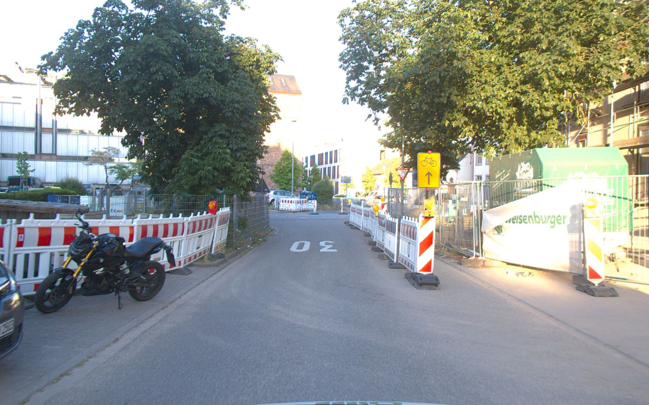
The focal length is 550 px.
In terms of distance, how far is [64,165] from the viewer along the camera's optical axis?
7945cm

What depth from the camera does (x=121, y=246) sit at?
702 cm

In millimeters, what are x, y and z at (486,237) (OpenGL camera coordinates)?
(3845, -905, -13415)

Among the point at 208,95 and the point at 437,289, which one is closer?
the point at 437,289

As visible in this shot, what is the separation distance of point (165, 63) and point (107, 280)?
867 centimetres

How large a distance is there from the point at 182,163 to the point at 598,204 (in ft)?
37.3

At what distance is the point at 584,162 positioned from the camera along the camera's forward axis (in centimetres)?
1185

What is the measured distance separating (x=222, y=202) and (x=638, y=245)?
44.6ft

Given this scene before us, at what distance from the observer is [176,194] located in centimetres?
1548

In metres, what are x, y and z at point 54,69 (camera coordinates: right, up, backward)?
(-7.93, 3.58, -15.76)

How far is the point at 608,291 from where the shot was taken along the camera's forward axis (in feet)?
30.3

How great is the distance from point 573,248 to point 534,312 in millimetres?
3435

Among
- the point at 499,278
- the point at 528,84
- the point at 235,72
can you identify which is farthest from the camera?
the point at 235,72

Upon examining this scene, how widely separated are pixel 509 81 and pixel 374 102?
412 cm

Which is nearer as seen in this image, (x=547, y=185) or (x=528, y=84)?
(x=547, y=185)

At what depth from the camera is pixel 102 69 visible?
56.2 feet

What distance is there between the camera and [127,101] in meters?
16.0

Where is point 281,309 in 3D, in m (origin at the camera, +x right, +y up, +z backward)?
(-0.67, -1.46, -7.52)

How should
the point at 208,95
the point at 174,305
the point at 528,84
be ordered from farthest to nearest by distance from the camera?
the point at 208,95 → the point at 528,84 → the point at 174,305

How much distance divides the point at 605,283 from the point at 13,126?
8484cm

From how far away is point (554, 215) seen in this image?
36.6 feet

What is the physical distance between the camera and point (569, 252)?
10.7 meters
